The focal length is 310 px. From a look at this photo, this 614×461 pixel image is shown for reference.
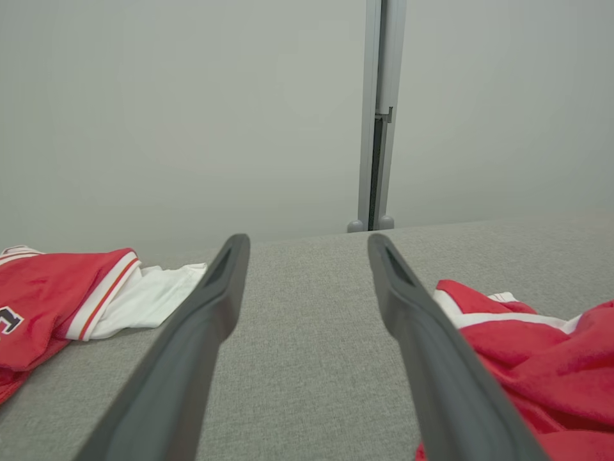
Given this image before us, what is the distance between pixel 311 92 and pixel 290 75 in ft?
0.17

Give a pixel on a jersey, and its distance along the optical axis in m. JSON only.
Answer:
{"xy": [6, 314], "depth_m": 0.252}

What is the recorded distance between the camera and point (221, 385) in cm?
22.6

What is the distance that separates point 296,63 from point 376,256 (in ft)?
1.94

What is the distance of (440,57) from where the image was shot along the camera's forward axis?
2.045 ft

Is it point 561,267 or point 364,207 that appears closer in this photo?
point 561,267

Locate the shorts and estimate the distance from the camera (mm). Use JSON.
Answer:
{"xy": [581, 378], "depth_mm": 180}

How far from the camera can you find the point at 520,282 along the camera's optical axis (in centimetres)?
31.5

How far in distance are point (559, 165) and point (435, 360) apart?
96.8 centimetres

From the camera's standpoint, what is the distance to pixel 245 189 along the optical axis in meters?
0.68

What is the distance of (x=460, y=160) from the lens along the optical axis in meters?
0.73

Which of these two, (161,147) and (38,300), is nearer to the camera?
(38,300)

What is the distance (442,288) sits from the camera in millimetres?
253

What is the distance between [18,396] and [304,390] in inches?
8.32

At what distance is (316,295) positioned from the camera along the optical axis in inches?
12.27

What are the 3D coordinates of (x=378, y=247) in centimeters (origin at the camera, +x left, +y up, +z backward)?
(-2.3, -0.5, -9.8)

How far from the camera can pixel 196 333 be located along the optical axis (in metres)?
0.07

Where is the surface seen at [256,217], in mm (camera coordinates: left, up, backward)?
(115, 30, -711)

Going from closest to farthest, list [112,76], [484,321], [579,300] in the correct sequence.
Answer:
[484,321]
[579,300]
[112,76]
